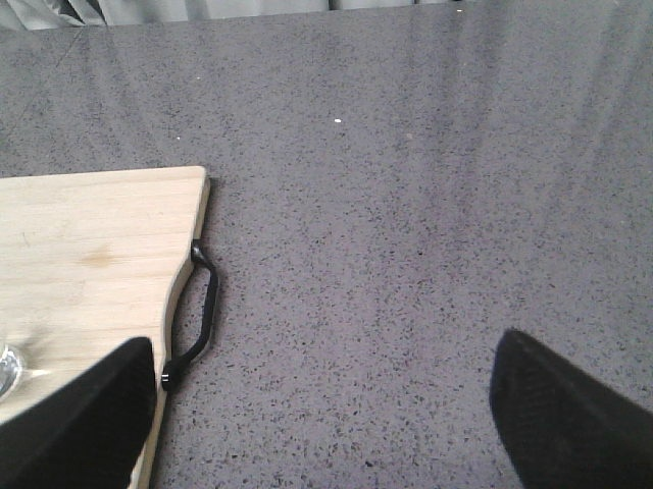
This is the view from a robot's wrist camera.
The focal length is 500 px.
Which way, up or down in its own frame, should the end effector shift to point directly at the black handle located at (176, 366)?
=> down
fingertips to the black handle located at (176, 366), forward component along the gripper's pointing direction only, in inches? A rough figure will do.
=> 6 inches
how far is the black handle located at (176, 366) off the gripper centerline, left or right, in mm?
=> 90 millimetres to the left
